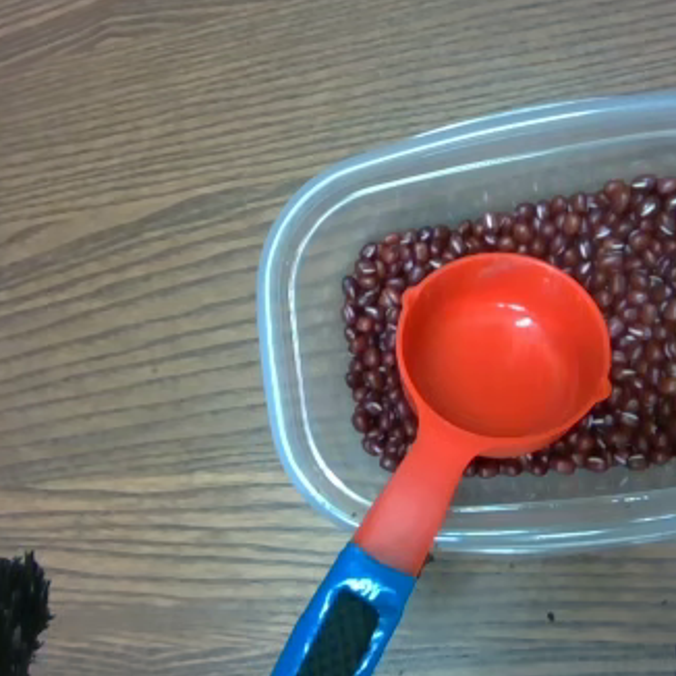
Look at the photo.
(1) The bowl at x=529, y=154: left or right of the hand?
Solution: right
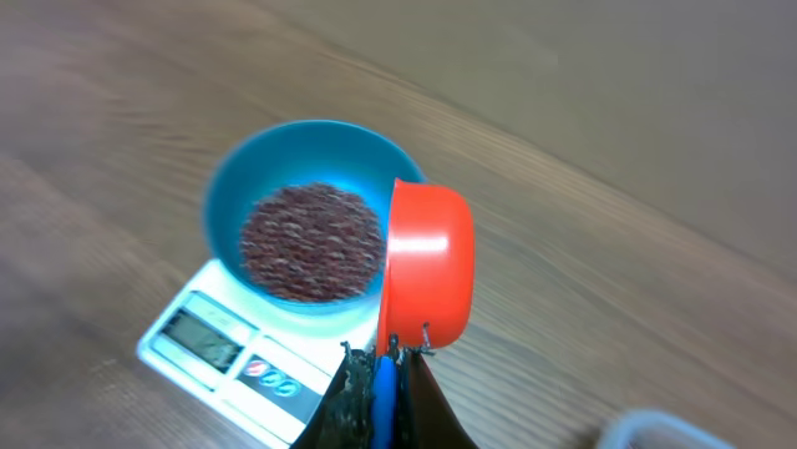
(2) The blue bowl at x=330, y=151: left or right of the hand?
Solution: left
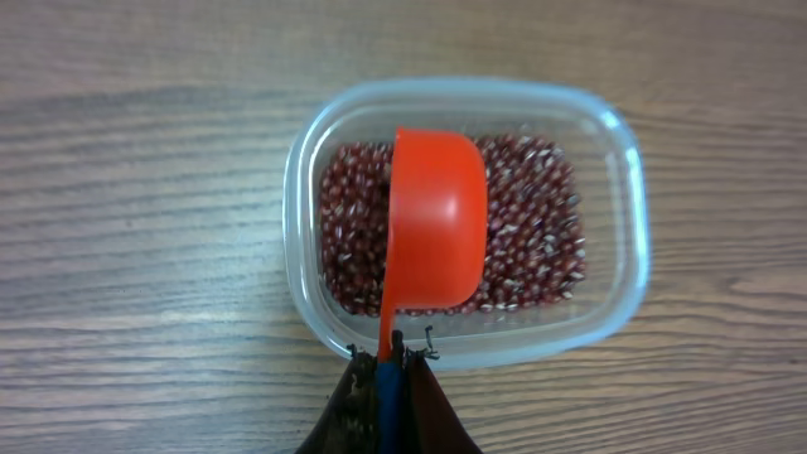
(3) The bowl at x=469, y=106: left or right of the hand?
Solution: right
